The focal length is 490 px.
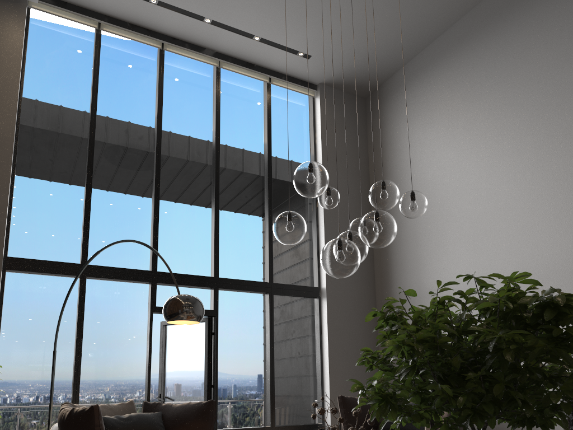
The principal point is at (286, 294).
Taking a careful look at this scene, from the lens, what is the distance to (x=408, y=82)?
25.0ft

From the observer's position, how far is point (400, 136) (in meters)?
7.69

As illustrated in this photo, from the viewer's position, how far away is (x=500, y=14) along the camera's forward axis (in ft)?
20.3

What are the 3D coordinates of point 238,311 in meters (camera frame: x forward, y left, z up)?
(6.99, 0.69, -0.23)

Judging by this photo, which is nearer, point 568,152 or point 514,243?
point 568,152

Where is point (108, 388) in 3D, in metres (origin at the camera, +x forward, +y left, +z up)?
(5.97, 2.17, -1.15)

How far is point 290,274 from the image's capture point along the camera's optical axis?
7524mm

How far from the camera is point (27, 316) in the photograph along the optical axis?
5688 mm

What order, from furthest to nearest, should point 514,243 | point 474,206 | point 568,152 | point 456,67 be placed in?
point 456,67 → point 474,206 → point 514,243 → point 568,152

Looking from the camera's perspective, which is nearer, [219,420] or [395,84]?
[219,420]

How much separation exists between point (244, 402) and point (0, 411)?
2.93 meters

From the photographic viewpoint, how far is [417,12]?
663 cm

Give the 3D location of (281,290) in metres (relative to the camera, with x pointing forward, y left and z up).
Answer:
(7.27, 0.07, 0.06)

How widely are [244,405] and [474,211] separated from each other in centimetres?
400

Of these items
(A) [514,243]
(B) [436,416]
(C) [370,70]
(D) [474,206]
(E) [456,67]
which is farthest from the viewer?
(C) [370,70]

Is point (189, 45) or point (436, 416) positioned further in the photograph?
point (189, 45)

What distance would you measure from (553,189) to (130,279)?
5.08m

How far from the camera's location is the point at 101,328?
19.9 feet

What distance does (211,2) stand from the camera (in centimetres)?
640

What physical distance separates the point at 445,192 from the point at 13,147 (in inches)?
217

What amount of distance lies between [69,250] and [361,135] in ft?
16.7

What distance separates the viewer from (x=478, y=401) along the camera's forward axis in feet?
1.71

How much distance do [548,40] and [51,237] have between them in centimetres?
625
